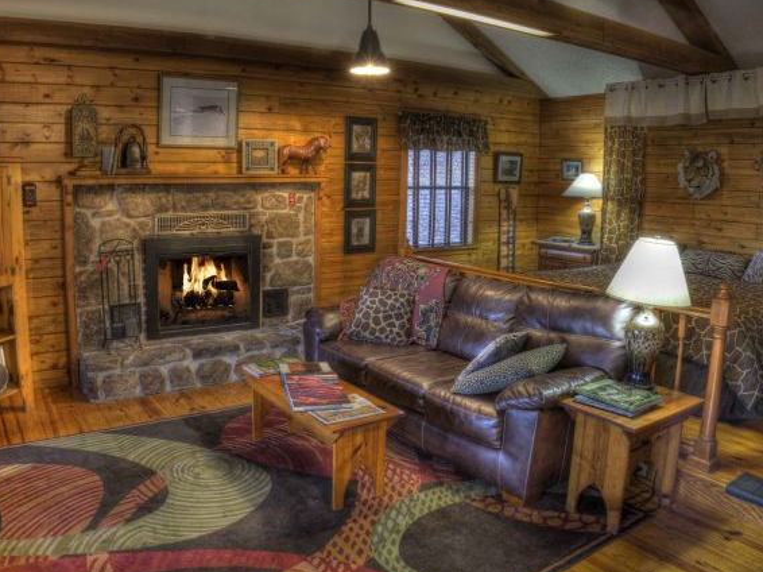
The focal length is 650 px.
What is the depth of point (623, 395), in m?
2.855
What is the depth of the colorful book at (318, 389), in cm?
327.1
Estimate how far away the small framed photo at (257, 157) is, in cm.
528.1
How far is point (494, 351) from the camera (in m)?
3.338
